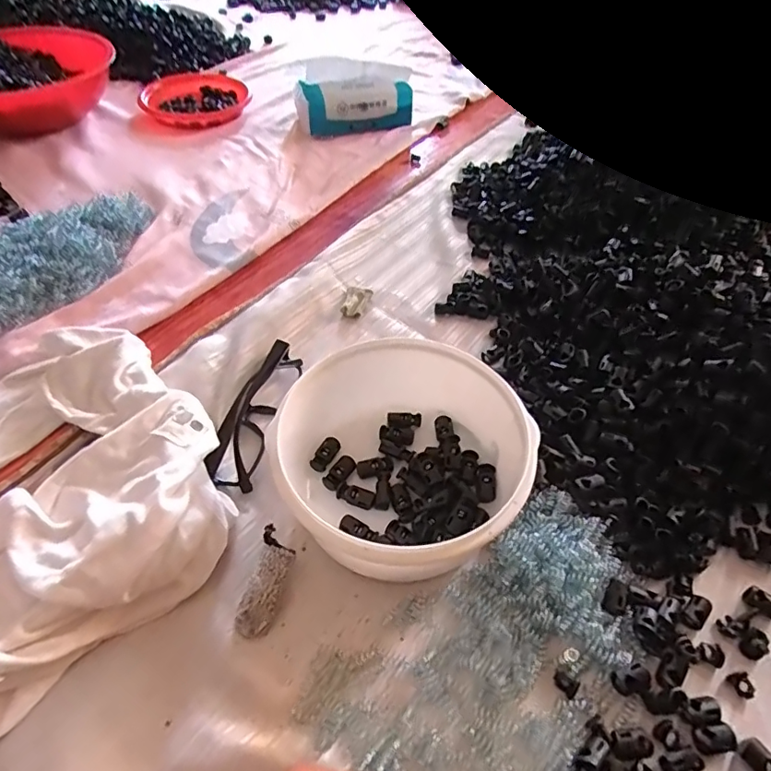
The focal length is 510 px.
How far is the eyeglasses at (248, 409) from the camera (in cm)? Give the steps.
Edges: (285, 341), (223, 487)
True span ≈ 12.5 cm
Apparent span = √((285 − 223)² + (487 − 341)²) = 159 px
Distance from the camera = focal length × true span / apparent span = 510 × 12.5 / 159 = 40.1 cm
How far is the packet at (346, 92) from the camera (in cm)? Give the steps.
Edges: (294, 95), (412, 95)
True span ≈ 17.0 cm
Apparent span = 412 − 294 = 118 px
Distance from the camera = focal length × true span / apparent span = 510 × 17.0 / 118 = 73.5 cm
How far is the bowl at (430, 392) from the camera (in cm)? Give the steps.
Edges: (269, 460), (538, 460)
True span ≈ 18.1 cm
Apparent span = 538 − 269 = 269 px
Distance from the camera = focal length × true span / apparent span = 510 × 18.1 / 269 = 34.3 cm
